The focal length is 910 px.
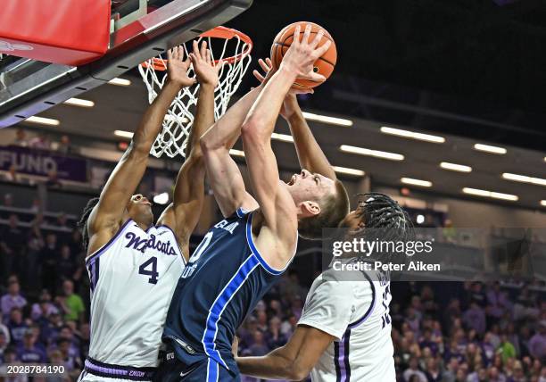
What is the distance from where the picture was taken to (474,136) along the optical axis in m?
18.8

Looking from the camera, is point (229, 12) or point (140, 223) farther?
point (140, 223)

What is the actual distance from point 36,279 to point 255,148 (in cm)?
1076

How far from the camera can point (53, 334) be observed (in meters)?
12.0

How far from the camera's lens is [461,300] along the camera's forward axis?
17062mm

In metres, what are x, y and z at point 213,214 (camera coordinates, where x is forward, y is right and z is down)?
(17.75, -1.15, 0.46)

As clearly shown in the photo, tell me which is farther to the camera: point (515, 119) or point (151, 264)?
point (515, 119)

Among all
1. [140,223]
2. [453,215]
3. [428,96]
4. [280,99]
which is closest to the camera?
[280,99]

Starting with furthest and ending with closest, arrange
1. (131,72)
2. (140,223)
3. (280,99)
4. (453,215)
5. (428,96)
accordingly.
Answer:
(453,215) → (428,96) → (131,72) → (140,223) → (280,99)

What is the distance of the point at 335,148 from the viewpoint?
20.2 m

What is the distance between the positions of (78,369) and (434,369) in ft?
18.3

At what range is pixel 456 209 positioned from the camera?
22922mm

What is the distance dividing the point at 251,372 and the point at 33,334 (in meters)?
7.94

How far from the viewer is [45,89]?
4605 mm

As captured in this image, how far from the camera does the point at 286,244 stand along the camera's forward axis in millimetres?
3748

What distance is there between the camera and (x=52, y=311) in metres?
12.6

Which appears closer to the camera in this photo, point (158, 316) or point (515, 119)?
point (158, 316)

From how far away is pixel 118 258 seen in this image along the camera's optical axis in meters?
4.34

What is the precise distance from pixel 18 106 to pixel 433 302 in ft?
43.0

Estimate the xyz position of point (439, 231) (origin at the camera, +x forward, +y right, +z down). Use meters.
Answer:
(19.66, 3.58, 0.87)

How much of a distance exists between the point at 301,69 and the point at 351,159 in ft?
56.1

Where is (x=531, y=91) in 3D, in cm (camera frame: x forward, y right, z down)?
(1705, 481, -185)

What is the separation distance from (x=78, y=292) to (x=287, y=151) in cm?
706
